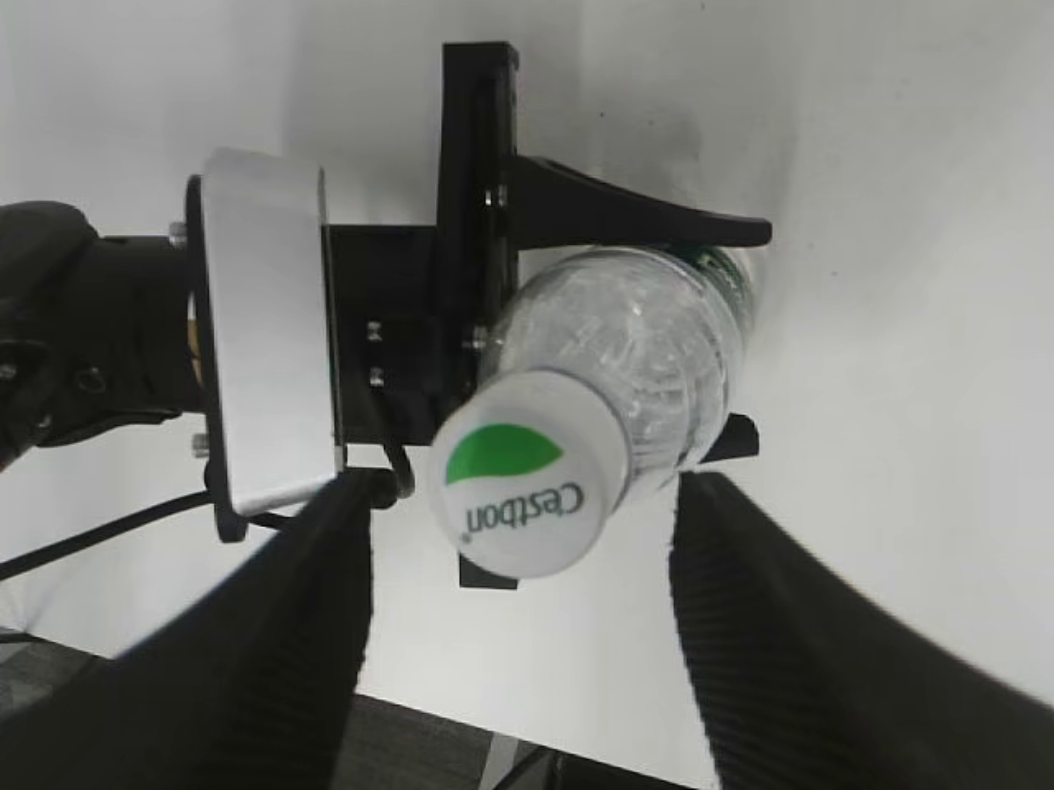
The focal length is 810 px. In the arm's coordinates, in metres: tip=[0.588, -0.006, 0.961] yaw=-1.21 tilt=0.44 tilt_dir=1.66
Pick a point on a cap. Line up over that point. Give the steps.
Cap: at (531, 471)
Spot straight below the gripper: (529, 527)
Gap right in the picture ≈ 0.000 m
Gap up in the picture ≈ 0.009 m
Picture right, in the arm's axes = (cos(yaw), sin(yaw)) = (cos(-1.21), sin(-1.21)) = (0.353, -0.936)
Picture up, in the arm's axes = (-sin(yaw), cos(yaw)) = (0.936, 0.353)
Move = gap right * picture right + gap up * picture up = 0.000 * (0.353, -0.936) + 0.009 * (0.936, 0.353) = (0.008, 0.003) m
Goal = tip + move = (0.588, -0.006) + (0.008, 0.003) = (0.596, -0.003) m
Distance to move = sqrt(0.008^2 + 0.003^2) = 0.009 m
Already lined up (within 0.02 m)? 0.009 < 0.02, so yes
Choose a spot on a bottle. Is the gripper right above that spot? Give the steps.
Bottle: at (634, 346)
Spot straight below the gripper: (529, 527)
Gap right in the picture ≈ 0.002 m
Gap up in the picture ≈ 0.015 m
Picture right, in the arm's axes = (cos(yaw), sin(yaw)) = (cos(-1.21), sin(-1.21)) = (0.353, -0.936)
Picture up, in the arm's axes = (-sin(yaw), cos(yaw)) = (0.936, 0.353)
Move = gap right * picture right + gap up * picture up = 0.002 * (0.353, -0.936) + 0.015 * (0.936, 0.353) = (0.015, 0.003) m
Goal = tip + move = (0.588, -0.006) + (0.015, 0.003) = (0.603, -0.003) m
Distance to move = sqrt(0.015^2 + 0.003^2) = 0.015 m
Lined up (within 0.02 m)? 0.015 < 0.02, so yes
